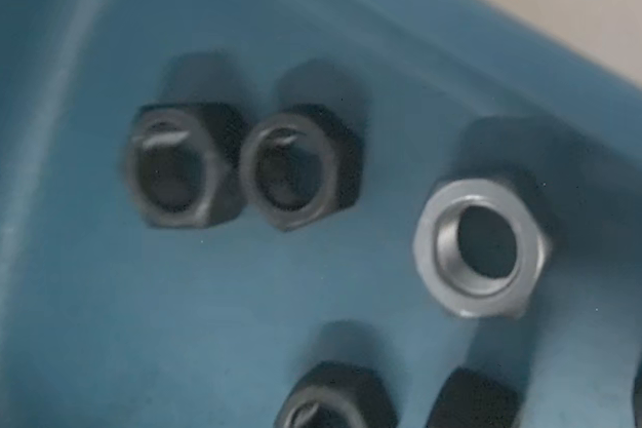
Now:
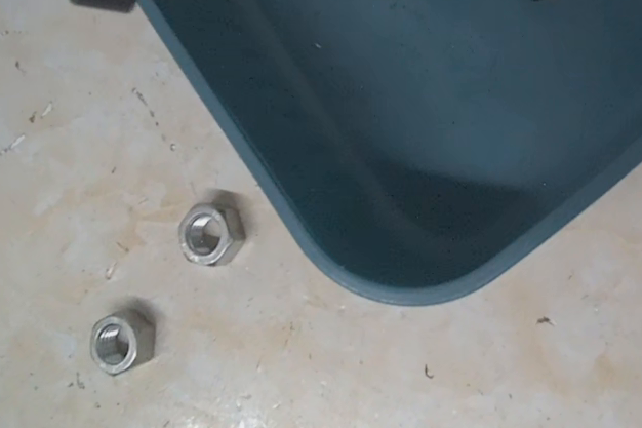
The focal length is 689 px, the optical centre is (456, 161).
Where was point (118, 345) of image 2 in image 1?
out of view
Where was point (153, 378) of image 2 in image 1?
out of view
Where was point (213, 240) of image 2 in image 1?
out of view
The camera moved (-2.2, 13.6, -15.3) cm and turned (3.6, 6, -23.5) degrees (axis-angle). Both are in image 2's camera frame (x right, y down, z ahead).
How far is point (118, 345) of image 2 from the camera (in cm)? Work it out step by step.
Same point in image 1: out of view, so can't triangulate
Depth by eye ~ 31.0 cm
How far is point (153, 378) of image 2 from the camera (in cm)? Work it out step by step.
Same point in image 1: out of view, so can't triangulate
Depth by eye ~ 30.8 cm
